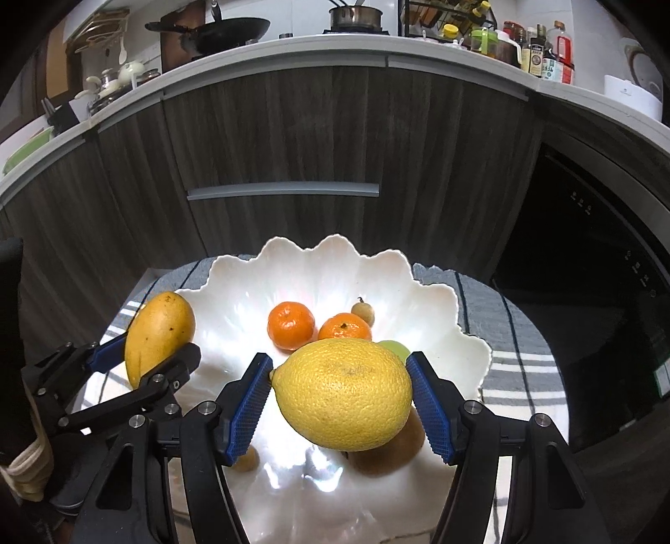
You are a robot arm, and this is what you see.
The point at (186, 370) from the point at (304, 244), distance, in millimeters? 674
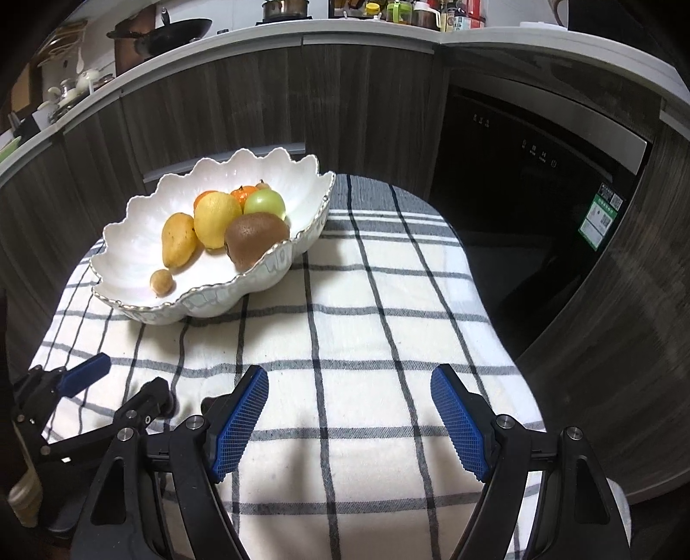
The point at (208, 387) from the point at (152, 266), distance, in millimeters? 184
